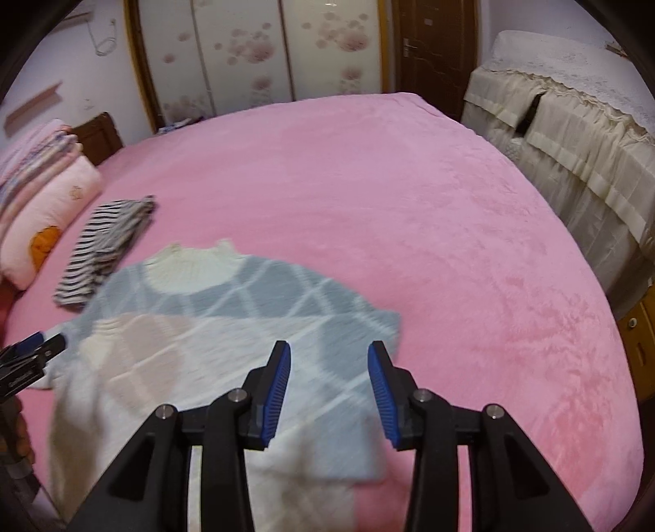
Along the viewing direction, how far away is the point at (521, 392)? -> 169 millimetres.
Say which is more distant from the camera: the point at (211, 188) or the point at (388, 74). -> The point at (388, 74).
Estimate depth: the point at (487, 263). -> 266 millimetres.
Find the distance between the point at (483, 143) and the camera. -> 502 millimetres.
